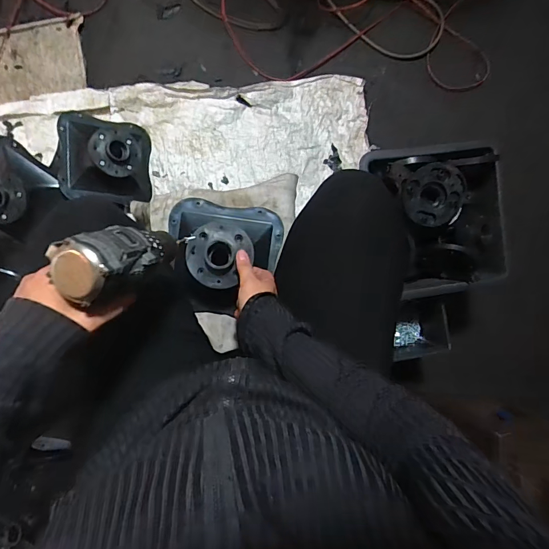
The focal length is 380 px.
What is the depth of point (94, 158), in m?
0.708
